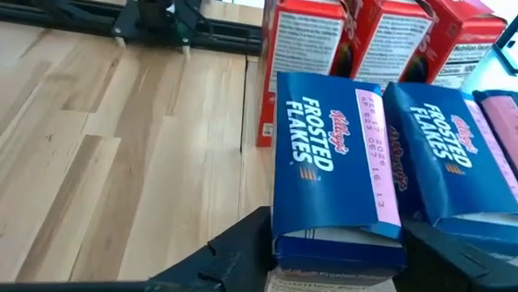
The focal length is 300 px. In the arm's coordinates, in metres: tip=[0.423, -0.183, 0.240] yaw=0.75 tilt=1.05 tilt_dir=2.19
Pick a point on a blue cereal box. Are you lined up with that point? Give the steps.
Blue cereal box: at (328, 291)
Where the gripper would land if it went straight down: (330, 217)
Offset right in the picture ≈ 0.005 m
Offset up in the picture ≈ -0.020 m
Picture right, in the arm's axes = (cos(yaw), sin(yaw)) = (cos(0.75), sin(0.75)) = (0.732, 0.682)
Picture up, in the arm's axes = (-sin(yaw), cos(yaw)) = (-0.682, 0.732)
Move = offset right × picture right + offset up × picture up = 0.005 × (0.732, 0.682) + (-0.020) × (-0.682, 0.732) = (0.017, -0.011) m
New position = tip + move = (0.423, -0.183) + (0.017, -0.011) = (0.440, -0.194) m
Length of the move = √(0.017² + (-0.011)²) = 0.02025 m
Lined up (within 0.02 m)? 0.02025 ≥ 0.02, so no
